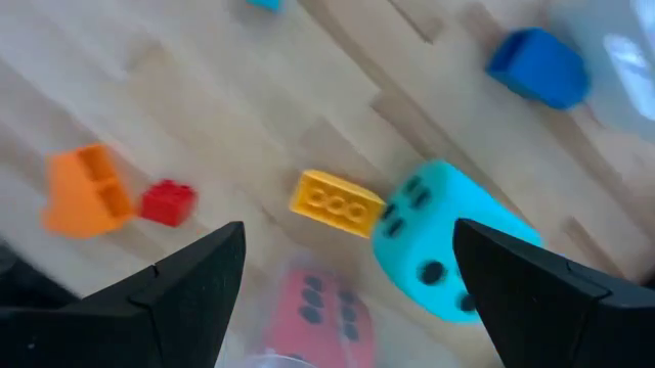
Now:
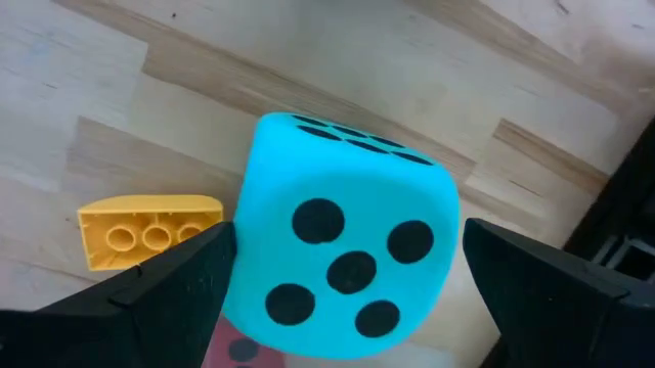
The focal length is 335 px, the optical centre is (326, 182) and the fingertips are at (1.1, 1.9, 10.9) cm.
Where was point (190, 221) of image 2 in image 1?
[357, 202]
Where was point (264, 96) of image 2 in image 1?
[431, 145]
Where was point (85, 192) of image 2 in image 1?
[299, 159]
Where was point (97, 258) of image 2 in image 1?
[296, 203]
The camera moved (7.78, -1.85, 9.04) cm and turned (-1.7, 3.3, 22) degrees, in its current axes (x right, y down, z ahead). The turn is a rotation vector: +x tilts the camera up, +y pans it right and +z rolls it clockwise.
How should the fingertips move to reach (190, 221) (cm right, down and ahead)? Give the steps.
Match in image 1: (357, 202)
Lens distortion: small
With the camera's turn undone = (357, 202) rotated by (1.7, -3.3, -22) degrees = (341, 183)
Shift in x = 341 - 190 = 151 px
Pixels from centre = 341 - 326 = 15 px
Depth = (focal length * move right - pixels from centre * move ahead) / shift = (335 * 7.78 - 15 * 9.04) / 151 = (2606.3 - 135.6) / 151 = 2470.7 / 151 = 16.4 cm
Right of the camera = (x - centre x) * depth / focal length = (190 - 326) * 16.4 / 335 = -6.7 cm
Down from the camera = (y - centre y) * depth / focal length = (221 - 182) * 16.4 / 335 = 1.9 cm
Offset = (right, down, depth) - fingertips = (-6.7, 1.9, 16.4) - (1.1, 1.9, 10.9) = (-7.8, 0.0, 5.5) cm
If I closed now, would that point be between the fingertips? no
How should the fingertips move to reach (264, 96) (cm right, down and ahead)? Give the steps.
Match in image 1: (431, 145)
Lens distortion: small
With the camera's turn undone = (431, 145) rotated by (1.7, -3.3, -22) degrees = (388, 103)
Shift in x = 388 - 264 = 124 px
Pixels from centre = 388 - 326 = 62 px
Depth = (focal length * move right - pixels from centre * move ahead) / shift = (335 * 7.78 - 62 * 9.04) / 124 = (2606.3 - 560.48) / 124 = 2045.82 / 124 = 16.5 cm
Right of the camera = (x - centre x) * depth / focal length = (264 - 326) * 16.5 / 335 = -3.1 cm
Down from the camera = (y - centre y) * depth / focal length = (96 - 182) * 16.5 / 335 = -4.2 cm
Offset = (right, down, depth) - fingertips = (-3.1, -4.2, 16.5) - (1.1, 1.9, 10.9) = (-4.2, -6.1, 5.6) cm
If I closed now, would that point be between the fingertips? no
